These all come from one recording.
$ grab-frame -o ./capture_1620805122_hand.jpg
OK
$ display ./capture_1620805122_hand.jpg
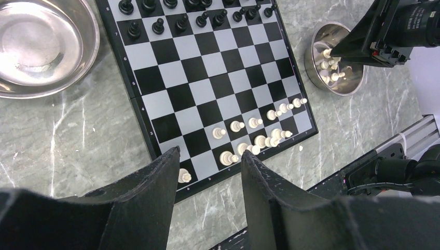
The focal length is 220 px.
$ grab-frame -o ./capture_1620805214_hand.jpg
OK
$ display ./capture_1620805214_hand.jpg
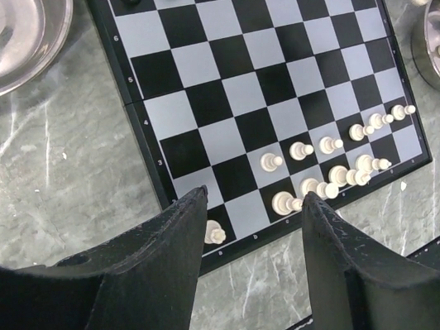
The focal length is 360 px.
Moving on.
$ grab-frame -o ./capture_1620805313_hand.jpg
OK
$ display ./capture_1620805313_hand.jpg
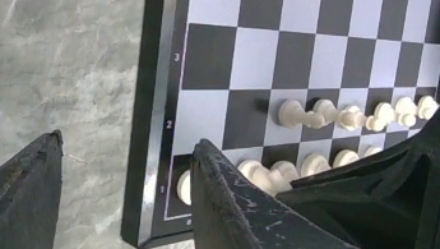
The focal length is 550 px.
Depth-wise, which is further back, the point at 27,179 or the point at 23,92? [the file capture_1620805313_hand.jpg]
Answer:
The point at 23,92 is the more distant one.
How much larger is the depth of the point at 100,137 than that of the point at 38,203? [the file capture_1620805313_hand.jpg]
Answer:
The point at 100,137 sits 14.5 centimetres further back.
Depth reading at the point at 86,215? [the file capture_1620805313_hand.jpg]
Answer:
25.8 centimetres from the camera.
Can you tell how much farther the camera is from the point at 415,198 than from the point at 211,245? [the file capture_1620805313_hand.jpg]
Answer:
About 10.6 centimetres.
